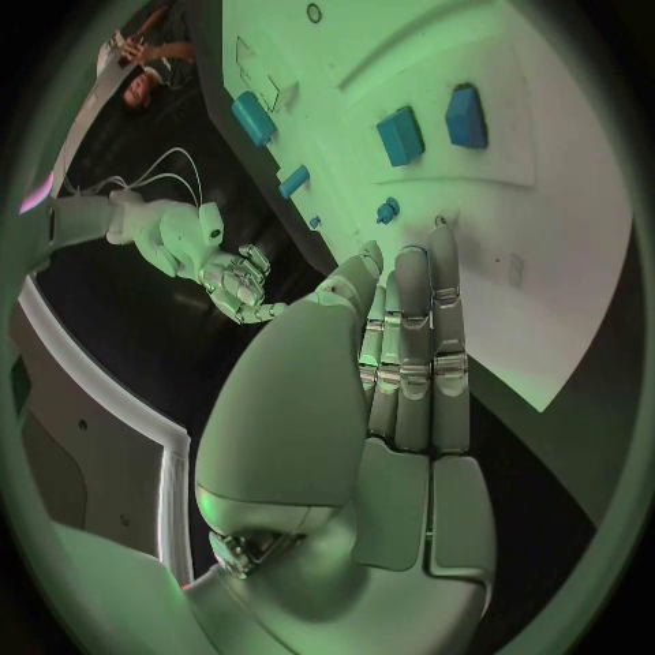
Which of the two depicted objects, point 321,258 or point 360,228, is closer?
point 360,228

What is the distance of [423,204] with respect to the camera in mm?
111

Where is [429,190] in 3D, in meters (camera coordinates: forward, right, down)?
(0.100, 0.066, -0.073)

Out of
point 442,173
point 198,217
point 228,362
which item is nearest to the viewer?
point 442,173

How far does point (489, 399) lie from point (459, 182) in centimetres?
22.4

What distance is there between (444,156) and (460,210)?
32mm

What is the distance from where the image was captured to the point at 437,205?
4.03 inches

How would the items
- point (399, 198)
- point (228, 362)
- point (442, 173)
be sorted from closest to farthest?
point (442, 173), point (399, 198), point (228, 362)

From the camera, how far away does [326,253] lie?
41.6 cm

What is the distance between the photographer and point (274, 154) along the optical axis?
0.246 meters

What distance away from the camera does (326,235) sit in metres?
0.308

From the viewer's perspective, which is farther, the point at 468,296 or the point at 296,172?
the point at 296,172

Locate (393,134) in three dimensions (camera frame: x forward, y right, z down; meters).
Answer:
(0.069, 0.032, -0.077)

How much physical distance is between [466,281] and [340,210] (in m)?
0.160

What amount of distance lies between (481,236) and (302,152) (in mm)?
204

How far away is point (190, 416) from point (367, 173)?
2059mm

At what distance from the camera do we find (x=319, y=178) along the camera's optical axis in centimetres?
19.7

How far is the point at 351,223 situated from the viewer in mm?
214

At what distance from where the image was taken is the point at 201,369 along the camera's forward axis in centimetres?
127.8

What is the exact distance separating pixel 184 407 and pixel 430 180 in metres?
2.050

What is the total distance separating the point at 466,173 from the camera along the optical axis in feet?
0.218

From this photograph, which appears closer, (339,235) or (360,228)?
(360,228)

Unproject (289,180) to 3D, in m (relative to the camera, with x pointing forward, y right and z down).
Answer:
(0.190, -0.047, -0.139)
